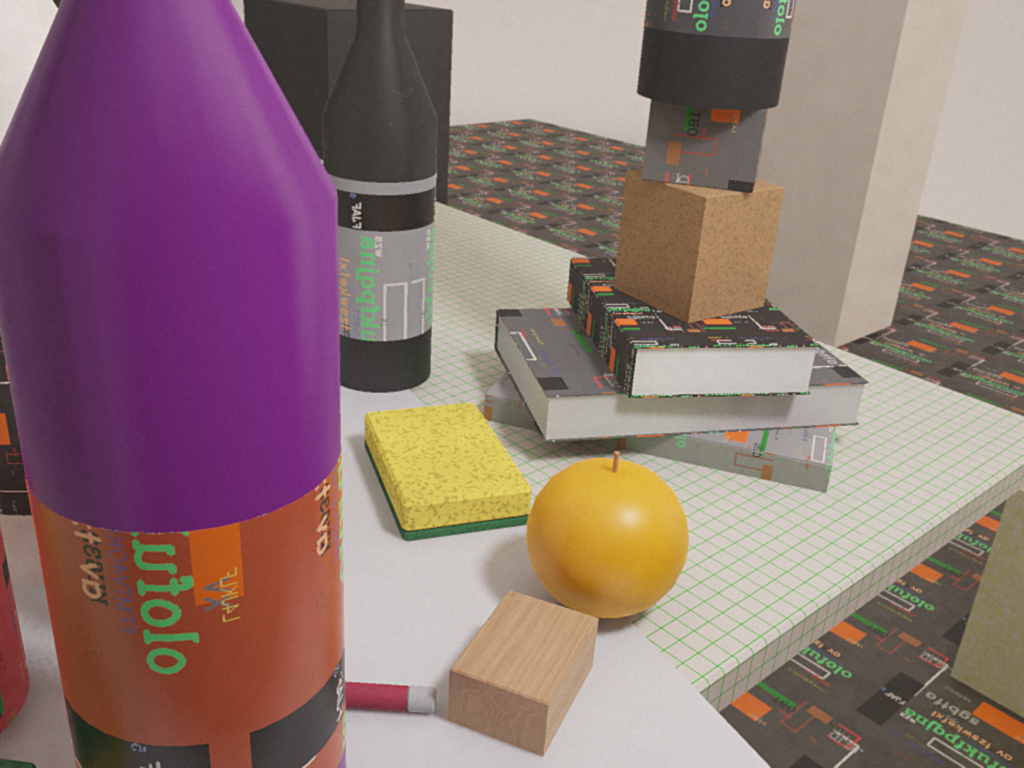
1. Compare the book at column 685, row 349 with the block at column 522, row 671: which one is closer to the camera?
When the book at column 685, row 349 and the block at column 522, row 671 are compared by distance to the camera, the closer is the block.
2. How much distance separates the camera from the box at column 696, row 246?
Looking through the camera, the box at column 696, row 246 is about 23.4 inches away.
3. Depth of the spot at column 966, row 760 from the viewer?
Looking through the camera, the spot at column 966, row 760 is about 59.1 inches away.
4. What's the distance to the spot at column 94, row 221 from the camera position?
Relative to the camera, the spot at column 94, row 221 sits at a depth of 8.4 inches.
